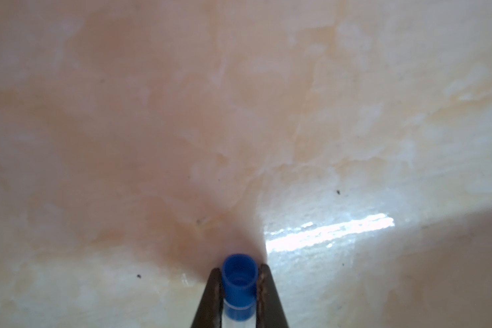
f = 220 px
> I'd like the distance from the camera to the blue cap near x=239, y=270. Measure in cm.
9.0 centimetres, roughly.
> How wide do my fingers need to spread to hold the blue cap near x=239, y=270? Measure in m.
I'd estimate 0.012 metres.
